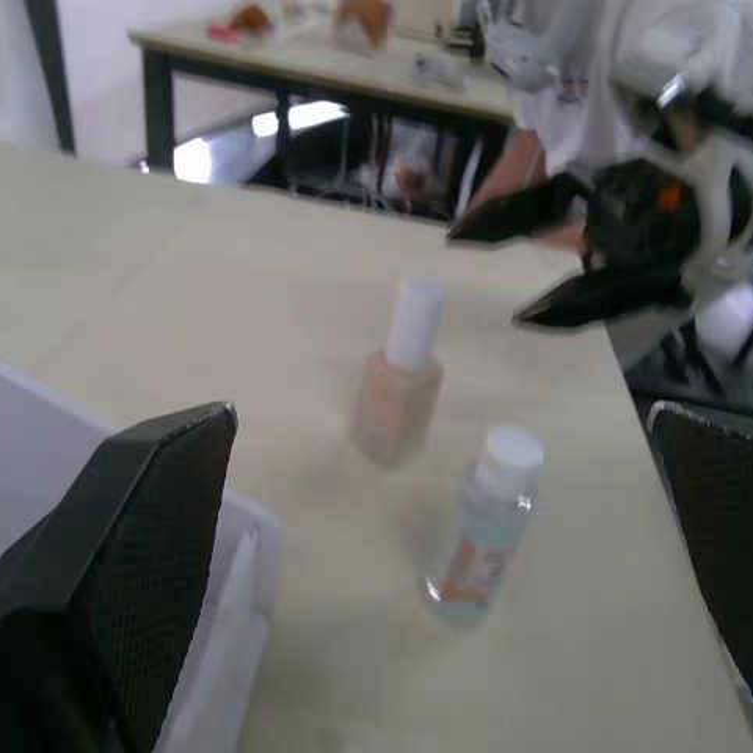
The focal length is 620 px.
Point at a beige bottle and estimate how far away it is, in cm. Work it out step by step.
Position in the image: (403, 377)
Endpoints: (368, 362), (441, 380)
Size in pixels = √((441 - 368)² + (380 - 362)²) = 75 px
Actual size ≈ 4.3 cm
Depth = focal length · actual size / size in pixels = 620 · 4.3 / 75 = 35.5 cm
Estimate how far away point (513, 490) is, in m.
0.24
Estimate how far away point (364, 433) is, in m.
0.38
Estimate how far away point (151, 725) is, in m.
0.07
